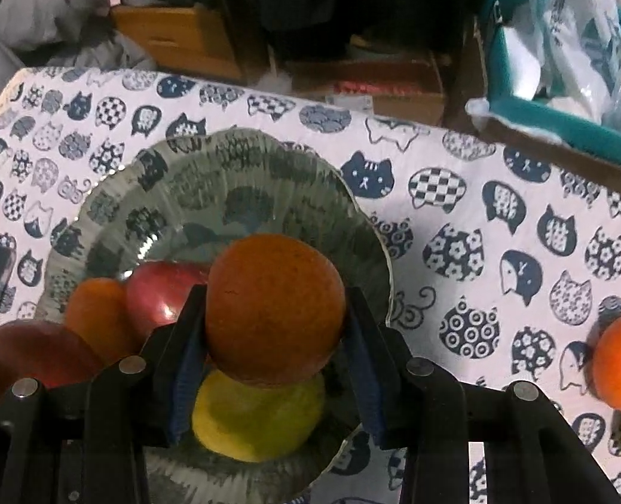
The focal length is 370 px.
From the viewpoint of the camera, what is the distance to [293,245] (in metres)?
0.105

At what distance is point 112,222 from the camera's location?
0.921ft

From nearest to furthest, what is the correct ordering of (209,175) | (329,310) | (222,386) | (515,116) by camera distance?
(329,310) < (222,386) < (209,175) < (515,116)

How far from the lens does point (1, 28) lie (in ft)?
1.333

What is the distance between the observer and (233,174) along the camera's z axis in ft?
0.905

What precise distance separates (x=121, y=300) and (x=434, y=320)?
19.2 centimetres

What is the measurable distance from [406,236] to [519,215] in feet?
0.278

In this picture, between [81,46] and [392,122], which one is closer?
[392,122]

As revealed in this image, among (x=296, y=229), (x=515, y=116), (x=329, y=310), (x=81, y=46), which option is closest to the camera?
(x=329, y=310)

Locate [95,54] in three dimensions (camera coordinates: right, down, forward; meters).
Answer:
(-0.468, -0.424, 0.623)

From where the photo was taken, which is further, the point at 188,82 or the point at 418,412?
the point at 188,82

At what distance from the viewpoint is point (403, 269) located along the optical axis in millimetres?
224

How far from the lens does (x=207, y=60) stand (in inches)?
27.39

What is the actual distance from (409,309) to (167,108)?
0.258 metres

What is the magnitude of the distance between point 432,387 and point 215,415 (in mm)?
124

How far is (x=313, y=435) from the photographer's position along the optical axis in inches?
7.23

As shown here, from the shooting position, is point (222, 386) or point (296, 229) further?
point (296, 229)

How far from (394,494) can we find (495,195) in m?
0.198

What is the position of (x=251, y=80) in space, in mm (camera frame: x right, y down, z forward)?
(-128, -378, 749)

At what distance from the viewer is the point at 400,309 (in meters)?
0.215

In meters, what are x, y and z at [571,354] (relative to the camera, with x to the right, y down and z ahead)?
(0.182, 0.077, 0.204)

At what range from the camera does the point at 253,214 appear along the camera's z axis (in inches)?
10.56

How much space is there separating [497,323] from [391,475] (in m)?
0.110
